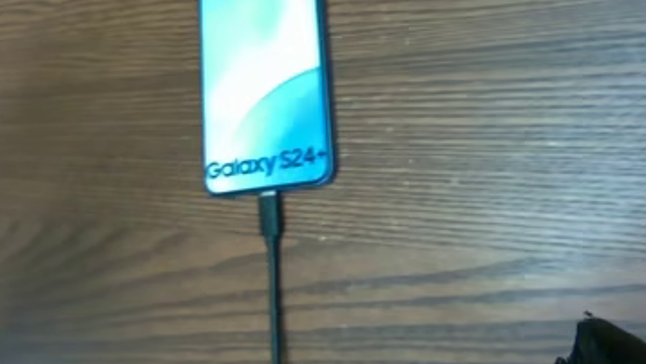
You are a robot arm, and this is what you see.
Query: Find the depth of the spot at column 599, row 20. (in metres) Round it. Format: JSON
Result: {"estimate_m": 0.24}
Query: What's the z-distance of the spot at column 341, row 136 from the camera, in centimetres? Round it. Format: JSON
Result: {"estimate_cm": 29}
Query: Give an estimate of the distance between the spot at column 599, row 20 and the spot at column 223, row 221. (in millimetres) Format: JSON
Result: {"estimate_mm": 202}
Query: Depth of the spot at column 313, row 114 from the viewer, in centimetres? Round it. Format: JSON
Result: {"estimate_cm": 29}
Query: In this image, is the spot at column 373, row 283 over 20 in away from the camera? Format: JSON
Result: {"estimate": false}
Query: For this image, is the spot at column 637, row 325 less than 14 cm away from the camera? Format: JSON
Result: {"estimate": false}
